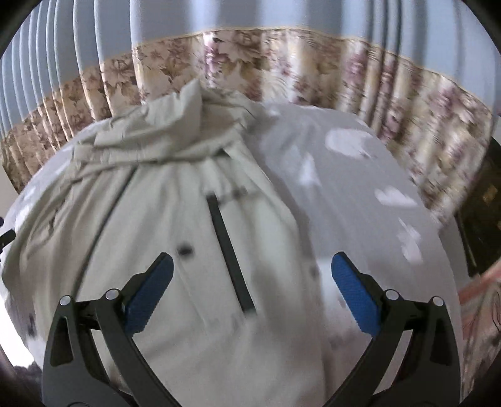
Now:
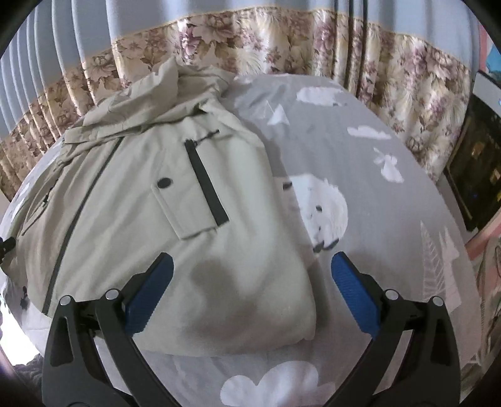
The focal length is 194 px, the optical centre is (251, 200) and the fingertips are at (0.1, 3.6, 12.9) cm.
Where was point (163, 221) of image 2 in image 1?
[185, 299]
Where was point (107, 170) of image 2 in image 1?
[119, 211]
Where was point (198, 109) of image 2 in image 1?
[222, 151]
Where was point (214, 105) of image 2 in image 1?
[240, 151]
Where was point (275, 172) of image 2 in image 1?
[304, 255]
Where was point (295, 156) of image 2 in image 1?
[325, 232]
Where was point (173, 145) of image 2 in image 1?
[193, 198]
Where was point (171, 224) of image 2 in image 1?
[194, 302]
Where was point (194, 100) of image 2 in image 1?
[218, 139]
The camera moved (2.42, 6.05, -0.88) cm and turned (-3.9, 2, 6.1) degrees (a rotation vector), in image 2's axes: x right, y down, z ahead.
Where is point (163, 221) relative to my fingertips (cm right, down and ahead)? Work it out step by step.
Same point in image 1: (185, 299)
Lens distortion: too large to triangulate
Depth ≈ 15.2 cm
Right of the camera ≈ -7.5 cm
Down from the camera ≈ 1.8 cm
From the fingertips = (right, down, depth) − fingertips = (-7.5, 1.8, 15.2) − (0.1, 3.6, 12.9) = (-7.6, -1.8, 2.3) cm
Would closing now pinch that exact spot? no
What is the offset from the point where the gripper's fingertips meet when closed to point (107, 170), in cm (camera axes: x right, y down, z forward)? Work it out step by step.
Same point in image 1: (119, 211)
Lens distortion: too large to triangulate
Depth ≈ 21.3 cm
Right of the camera ≈ -20.0 cm
Down from the camera ≈ -4.2 cm
From the fingertips = (right, down, depth) − fingertips = (-20.0, -4.2, 21.3) − (0.1, 3.6, 12.9) = (-20.1, -7.8, 8.4) cm
Would closing now pinch that exact spot? no
